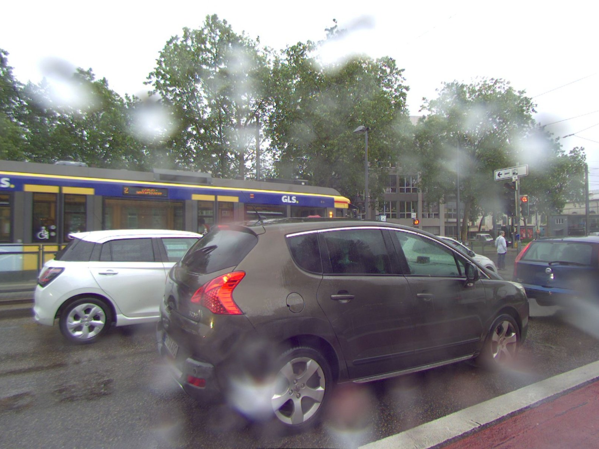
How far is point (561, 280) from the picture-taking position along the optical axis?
6.00 metres

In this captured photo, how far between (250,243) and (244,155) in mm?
34879

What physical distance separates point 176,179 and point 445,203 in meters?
57.1

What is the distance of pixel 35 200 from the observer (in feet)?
31.0

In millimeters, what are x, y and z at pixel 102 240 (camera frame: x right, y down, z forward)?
(-2769, 221, 5192)

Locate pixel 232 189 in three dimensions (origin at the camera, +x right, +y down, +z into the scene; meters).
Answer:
(-2.24, -1.12, 12.26)

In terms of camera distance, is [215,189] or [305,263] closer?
[305,263]

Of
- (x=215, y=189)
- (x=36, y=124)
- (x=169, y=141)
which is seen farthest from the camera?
(x=36, y=124)

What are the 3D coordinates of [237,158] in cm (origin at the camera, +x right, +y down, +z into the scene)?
(-602, -618, 3581)

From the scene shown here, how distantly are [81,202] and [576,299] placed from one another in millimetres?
11235

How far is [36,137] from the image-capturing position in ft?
137

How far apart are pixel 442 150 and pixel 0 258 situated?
44.3 meters

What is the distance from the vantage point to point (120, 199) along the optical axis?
10.6 meters

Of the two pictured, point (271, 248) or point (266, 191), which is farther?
point (266, 191)

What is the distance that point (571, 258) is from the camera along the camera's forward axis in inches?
234

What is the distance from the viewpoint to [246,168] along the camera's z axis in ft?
126

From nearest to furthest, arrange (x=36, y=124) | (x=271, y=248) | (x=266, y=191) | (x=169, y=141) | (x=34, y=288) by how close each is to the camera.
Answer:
1. (x=271, y=248)
2. (x=34, y=288)
3. (x=266, y=191)
4. (x=169, y=141)
5. (x=36, y=124)

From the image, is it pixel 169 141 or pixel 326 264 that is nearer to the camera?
pixel 326 264

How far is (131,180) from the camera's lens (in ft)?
35.1

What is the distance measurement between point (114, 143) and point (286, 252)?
49128 millimetres

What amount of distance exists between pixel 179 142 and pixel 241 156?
7331 mm

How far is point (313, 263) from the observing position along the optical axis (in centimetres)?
290

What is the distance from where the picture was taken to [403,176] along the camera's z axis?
60373 millimetres
